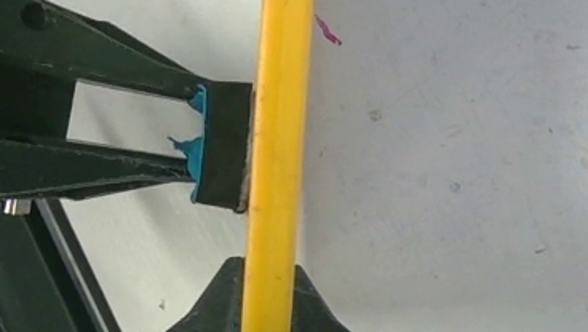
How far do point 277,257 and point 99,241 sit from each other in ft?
1.06

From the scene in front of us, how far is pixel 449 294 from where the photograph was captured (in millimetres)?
273

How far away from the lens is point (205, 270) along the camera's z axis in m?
0.34

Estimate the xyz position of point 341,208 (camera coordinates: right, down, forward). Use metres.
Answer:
(0.020, 0.018, 0.295)

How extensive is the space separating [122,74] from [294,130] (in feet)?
0.50

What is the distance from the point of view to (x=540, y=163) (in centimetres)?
25.0

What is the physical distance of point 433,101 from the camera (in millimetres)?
269

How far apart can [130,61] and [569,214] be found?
0.522ft

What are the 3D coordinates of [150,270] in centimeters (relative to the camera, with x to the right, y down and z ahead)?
(-7.5, 5.5, 36.1)

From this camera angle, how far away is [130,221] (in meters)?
0.36

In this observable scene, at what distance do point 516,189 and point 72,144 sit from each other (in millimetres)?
156

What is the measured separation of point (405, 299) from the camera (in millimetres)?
283

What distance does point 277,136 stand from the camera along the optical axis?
7.7cm

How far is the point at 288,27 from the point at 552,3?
194 millimetres

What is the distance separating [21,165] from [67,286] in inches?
8.48

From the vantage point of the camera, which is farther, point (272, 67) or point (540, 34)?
point (540, 34)

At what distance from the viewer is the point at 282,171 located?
0.08m

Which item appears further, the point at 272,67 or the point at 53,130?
the point at 53,130

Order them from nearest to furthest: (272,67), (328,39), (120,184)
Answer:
(272,67), (120,184), (328,39)

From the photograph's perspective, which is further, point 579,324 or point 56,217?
point 56,217

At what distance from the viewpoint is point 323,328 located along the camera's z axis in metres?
0.10

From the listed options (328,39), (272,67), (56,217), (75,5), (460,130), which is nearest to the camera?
(272,67)

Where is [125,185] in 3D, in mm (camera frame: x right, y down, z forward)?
(-60, 7, 243)
